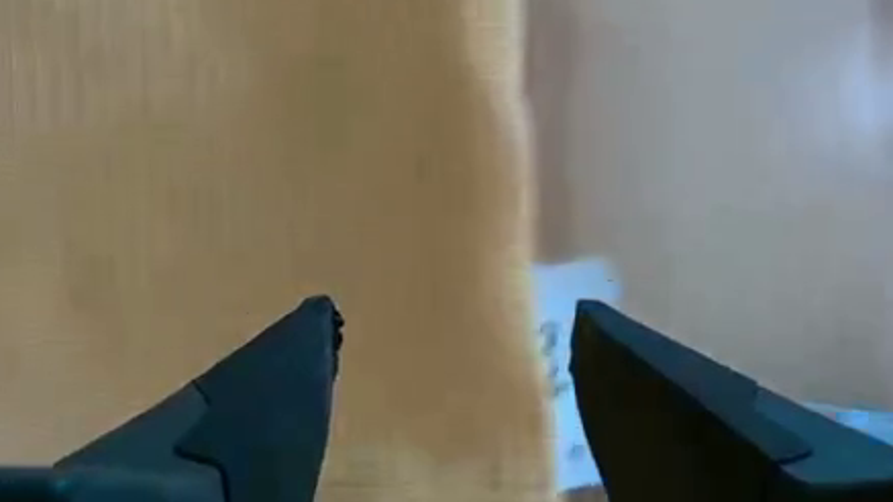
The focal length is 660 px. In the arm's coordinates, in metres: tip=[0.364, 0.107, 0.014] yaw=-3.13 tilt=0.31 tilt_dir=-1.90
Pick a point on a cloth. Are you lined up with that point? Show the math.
Cloth: pixel (141, 119)
Going straight down, the gripper lands at: (436, 296)
Gap right in the image ≈ -0.064 m
Gap up in the image ≈ 0.039 m
Image right, in the arm's axes = (cos(yaw), sin(yaw)) = (cos(-3.13), sin(-3.13)) = (-1.000, -0.012)
Image up, in the arm's axes = (-sin(yaw), cos(yaw)) = (0.012, -1.000)
Move = gap right · image right + gap up · image up = -0.064 · (-1.000, -0.012) + 0.039 · (0.012, -1.000) = (0.064, -0.038) m
New position = tip + move = (0.364, 0.107) + (0.064, -0.038) = (0.428, 0.069) m
Length of the move = √(0.064² + (-0.038)²) = 0.074 m
Lined up (within 0.02 m)? 0.074 ≥ 0.02, so no
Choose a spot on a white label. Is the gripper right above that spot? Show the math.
White label: pixel (567, 282)
Going straight down, the gripper lands at: (436, 296)
Gap right in the image ≈ 0.031 m
Gap up in the image ≈ 0.003 m
Image right, in the arm's axes = (cos(yaw), sin(yaw)) = (cos(-3.13), sin(-3.13)) = (-1.000, -0.012)
Image up, in the arm's axes = (-sin(yaw), cos(yaw)) = (0.012, -1.000)
Move = gap right · image right + gap up · image up = 0.031 · (-1.000, -0.012) + 0.003 · (0.012, -1.000) = (-0.031, -0.003) m
New position = tip + move = (0.364, 0.107) + (-0.031, -0.003) = (0.333, 0.104) m
Length of the move = √((-0.031)² + (-0.003)²) = 0.031 m
Lined up (within 0.02 m)? 0.031 ≥ 0.02, so no
